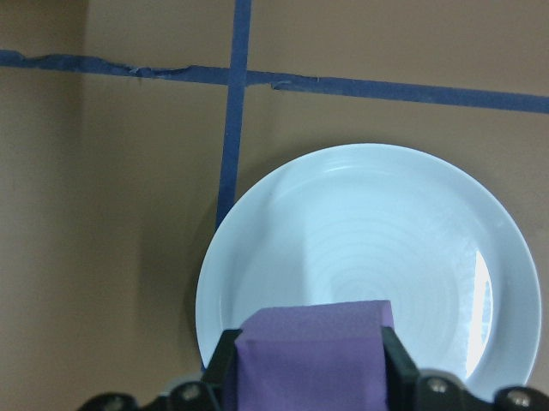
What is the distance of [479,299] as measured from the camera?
9.16 inches

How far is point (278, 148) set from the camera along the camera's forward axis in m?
0.24

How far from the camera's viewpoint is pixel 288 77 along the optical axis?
23.8 centimetres

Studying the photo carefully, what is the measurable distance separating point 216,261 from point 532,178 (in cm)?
19.1

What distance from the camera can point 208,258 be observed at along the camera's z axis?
0.23 m

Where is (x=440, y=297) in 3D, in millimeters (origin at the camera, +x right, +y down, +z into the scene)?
(96, 55, 235)

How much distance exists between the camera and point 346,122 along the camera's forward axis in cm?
23.7

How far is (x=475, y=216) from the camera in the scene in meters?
0.23

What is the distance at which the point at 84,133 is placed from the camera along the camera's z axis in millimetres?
246

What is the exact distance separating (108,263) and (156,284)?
0.03 meters

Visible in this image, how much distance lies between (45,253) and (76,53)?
0.13m

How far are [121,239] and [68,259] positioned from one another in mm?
37

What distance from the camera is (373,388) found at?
0.13 m

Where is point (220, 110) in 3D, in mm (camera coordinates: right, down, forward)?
(-35, -57, 240)

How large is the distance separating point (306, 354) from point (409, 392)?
0.110 feet

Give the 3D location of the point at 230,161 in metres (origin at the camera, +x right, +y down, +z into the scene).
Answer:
(-0.029, -0.027, 0.241)

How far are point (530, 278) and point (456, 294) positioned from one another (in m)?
0.04

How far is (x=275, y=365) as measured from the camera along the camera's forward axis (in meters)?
0.13
